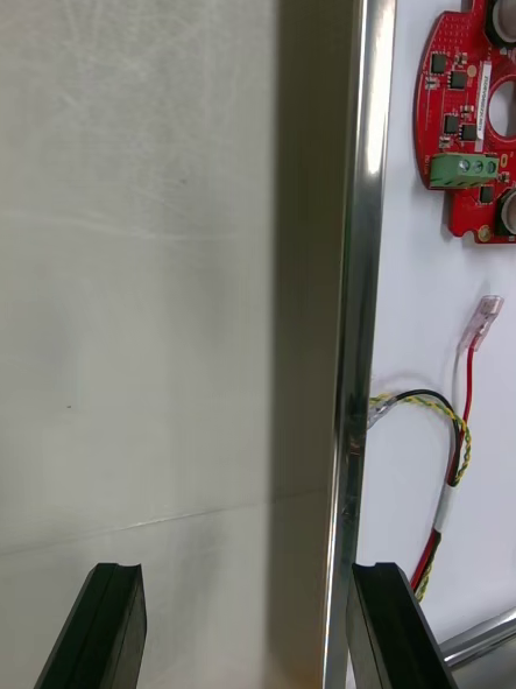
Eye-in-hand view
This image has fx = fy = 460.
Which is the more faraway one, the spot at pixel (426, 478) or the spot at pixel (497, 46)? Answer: the spot at pixel (426, 478)
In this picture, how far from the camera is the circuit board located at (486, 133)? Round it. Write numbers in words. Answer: seventeen centimetres
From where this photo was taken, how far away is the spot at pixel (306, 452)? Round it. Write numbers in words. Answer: seventeen centimetres
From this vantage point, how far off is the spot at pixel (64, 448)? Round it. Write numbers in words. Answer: thirteen centimetres
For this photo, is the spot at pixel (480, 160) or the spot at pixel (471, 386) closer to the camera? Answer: the spot at pixel (480, 160)
